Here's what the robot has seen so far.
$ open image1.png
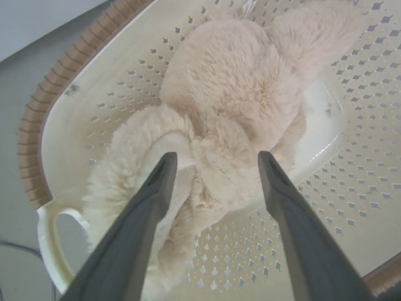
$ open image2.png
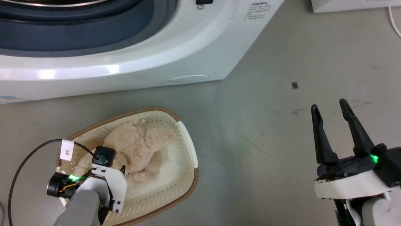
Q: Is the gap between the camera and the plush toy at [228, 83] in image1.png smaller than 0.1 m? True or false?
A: false
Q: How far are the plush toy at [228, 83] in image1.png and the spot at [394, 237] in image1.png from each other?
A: around 0.168 m
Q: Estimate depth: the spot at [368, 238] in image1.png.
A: around 0.150 m
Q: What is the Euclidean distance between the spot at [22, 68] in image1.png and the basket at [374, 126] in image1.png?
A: around 0.464 m
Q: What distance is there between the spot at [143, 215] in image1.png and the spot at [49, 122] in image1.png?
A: around 0.117 m
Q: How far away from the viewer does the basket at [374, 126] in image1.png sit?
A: around 0.201 m
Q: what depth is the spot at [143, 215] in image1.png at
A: around 0.075 m
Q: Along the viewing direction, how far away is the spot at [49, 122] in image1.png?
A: around 0.146 m
